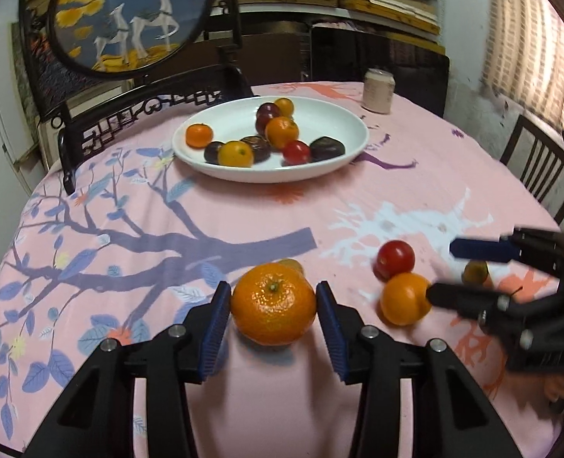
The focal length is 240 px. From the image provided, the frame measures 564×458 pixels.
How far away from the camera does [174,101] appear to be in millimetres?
367

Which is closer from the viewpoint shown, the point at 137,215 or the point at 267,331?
the point at 267,331

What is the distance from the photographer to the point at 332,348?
0.286 feet

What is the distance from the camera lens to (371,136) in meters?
0.331

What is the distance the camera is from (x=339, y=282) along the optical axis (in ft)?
0.557

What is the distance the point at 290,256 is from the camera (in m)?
0.185

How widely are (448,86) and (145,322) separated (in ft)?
6.013

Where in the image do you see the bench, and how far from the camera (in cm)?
(234, 228), 20.4 cm

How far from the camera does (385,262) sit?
16.0 cm

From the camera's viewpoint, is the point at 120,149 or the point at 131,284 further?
the point at 120,149

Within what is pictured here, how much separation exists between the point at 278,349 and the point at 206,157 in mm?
209

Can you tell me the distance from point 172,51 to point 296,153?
1.056ft

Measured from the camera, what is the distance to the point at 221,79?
40.2 centimetres

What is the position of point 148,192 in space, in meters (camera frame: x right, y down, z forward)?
(-0.152, -0.042, 0.237)

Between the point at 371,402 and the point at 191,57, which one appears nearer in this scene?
the point at 371,402

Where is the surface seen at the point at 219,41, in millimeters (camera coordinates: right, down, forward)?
(-277, -868, 817)

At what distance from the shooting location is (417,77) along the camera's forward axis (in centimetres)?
134.3

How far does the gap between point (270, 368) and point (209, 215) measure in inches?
5.68

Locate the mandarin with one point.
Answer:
[273,304]
